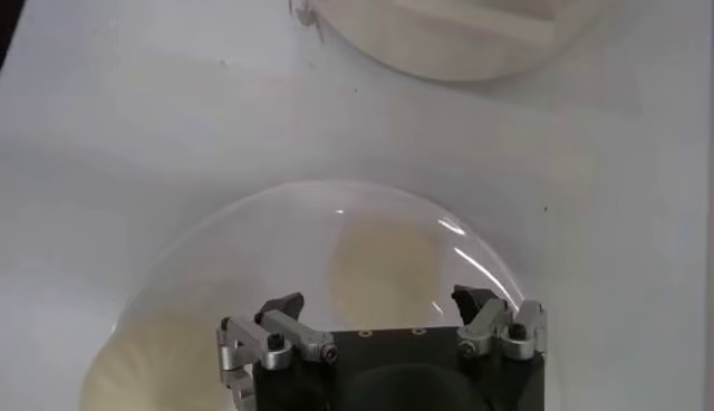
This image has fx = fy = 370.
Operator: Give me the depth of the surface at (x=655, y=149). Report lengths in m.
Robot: It's roughly 0.34 m from the lens.
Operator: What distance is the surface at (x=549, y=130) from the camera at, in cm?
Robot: I'd say 33 cm.
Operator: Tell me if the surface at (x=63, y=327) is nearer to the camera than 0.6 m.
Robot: Yep
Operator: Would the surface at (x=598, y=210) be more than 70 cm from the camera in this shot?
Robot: Nope
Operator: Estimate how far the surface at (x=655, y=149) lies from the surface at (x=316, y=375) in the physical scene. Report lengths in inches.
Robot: Approximately 15 in.
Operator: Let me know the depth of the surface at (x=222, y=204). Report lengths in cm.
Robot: 28 cm.
